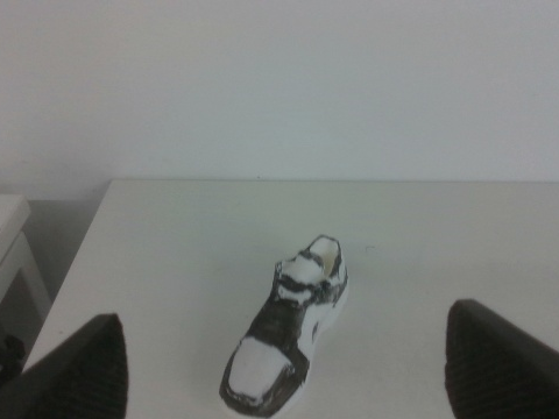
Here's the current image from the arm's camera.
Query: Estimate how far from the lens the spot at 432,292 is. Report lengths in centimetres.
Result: 48.4cm
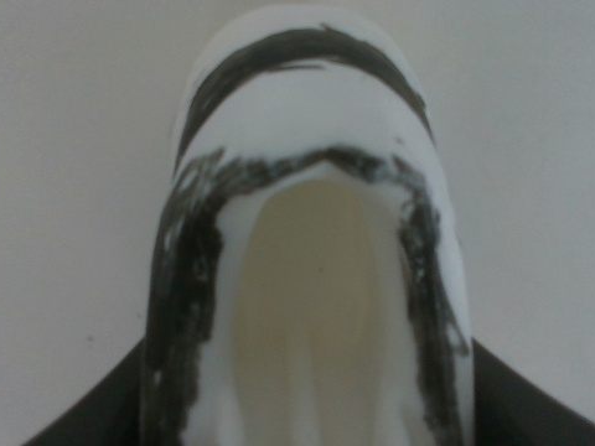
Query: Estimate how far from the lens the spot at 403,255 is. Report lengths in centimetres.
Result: 8.6cm
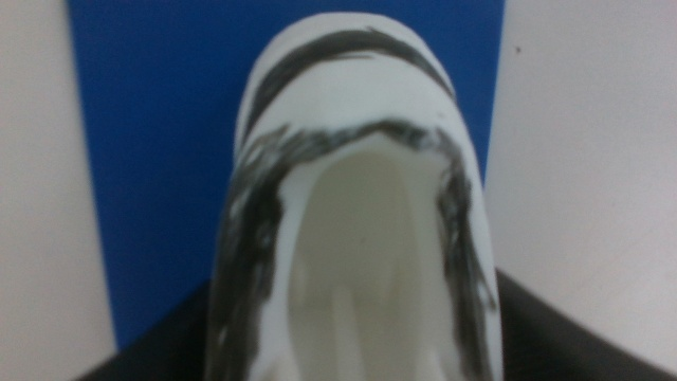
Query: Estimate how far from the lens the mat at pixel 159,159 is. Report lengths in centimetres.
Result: 13.5cm
